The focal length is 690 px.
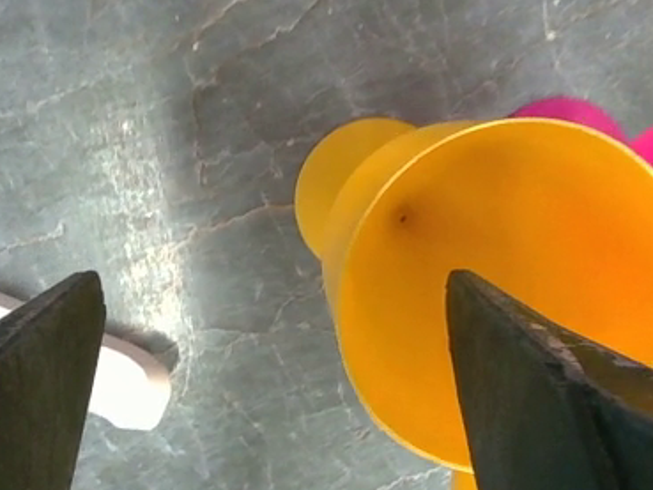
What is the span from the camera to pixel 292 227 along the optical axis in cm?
31.5

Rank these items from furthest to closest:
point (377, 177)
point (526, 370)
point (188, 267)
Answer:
point (188, 267) > point (377, 177) > point (526, 370)

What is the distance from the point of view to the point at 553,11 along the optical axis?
1.015 feet

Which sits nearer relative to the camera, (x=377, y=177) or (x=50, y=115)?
(x=377, y=177)

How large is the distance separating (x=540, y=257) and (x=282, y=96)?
142 mm

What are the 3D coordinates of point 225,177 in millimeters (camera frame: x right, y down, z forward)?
(-45, -30, 306)

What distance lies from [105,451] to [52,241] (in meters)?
0.104

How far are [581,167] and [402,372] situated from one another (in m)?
0.070

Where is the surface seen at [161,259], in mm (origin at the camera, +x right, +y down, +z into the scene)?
(-75, 6, 311)

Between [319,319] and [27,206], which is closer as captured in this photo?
[27,206]

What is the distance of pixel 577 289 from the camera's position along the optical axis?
0.642 ft

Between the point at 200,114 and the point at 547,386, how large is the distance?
0.768 feet

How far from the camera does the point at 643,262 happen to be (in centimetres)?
17.3

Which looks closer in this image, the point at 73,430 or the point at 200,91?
the point at 73,430

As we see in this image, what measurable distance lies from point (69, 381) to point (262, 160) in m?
0.194

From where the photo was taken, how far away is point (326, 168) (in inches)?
11.24

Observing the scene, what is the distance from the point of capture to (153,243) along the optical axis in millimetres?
308

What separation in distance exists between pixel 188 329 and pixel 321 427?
80mm

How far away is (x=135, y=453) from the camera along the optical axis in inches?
13.00

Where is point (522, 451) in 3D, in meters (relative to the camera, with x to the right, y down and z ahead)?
(0.028, 0.030, 0.105)

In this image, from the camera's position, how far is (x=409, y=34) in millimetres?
303

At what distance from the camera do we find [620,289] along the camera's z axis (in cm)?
18.2

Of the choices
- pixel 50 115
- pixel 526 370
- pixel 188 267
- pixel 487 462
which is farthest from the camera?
pixel 188 267
